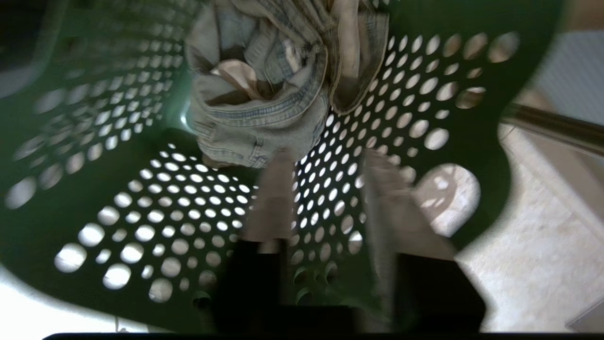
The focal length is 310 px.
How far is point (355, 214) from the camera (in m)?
0.291
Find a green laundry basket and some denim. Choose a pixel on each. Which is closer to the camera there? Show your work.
Green laundry basket: at (122, 217), depth: about 32.7 cm
Denim: at (269, 33), depth: about 39.9 cm
Depths: 32.7 < 39.9
Answer: green laundry basket
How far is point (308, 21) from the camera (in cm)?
38.5
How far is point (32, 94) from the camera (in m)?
0.193
